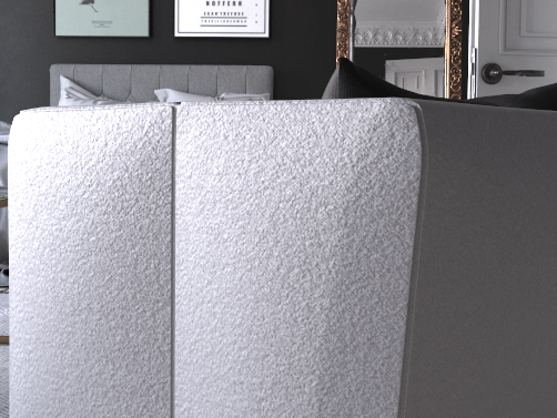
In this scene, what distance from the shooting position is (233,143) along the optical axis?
1.16m

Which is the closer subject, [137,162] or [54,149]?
[137,162]

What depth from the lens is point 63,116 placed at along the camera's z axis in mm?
1397

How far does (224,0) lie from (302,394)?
7.01 meters

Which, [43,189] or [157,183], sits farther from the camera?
[43,189]

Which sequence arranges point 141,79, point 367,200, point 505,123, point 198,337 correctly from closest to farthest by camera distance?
point 367,200, point 505,123, point 198,337, point 141,79

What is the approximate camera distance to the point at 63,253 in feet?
4.51

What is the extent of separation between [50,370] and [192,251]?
34 centimetres

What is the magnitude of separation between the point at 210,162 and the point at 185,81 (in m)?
6.71

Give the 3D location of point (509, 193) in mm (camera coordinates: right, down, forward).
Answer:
(260, -17, 1099)

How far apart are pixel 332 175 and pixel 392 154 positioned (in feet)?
0.25

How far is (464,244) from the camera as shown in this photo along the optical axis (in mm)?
1053

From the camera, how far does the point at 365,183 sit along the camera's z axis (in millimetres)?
1038

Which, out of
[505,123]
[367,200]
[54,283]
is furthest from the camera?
[54,283]

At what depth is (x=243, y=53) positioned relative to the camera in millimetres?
7919

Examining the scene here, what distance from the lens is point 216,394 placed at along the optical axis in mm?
1199

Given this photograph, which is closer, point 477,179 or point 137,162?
point 477,179

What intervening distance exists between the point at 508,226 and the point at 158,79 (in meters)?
6.90

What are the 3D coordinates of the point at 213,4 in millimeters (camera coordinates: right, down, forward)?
(-519, -1635, 7854)

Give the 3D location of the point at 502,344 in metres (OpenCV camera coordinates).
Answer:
(0.25, 0.15, 1.12)

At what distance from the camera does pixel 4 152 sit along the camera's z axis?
5.53 meters

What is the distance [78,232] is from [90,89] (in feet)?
21.9

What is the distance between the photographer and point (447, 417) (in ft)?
3.55
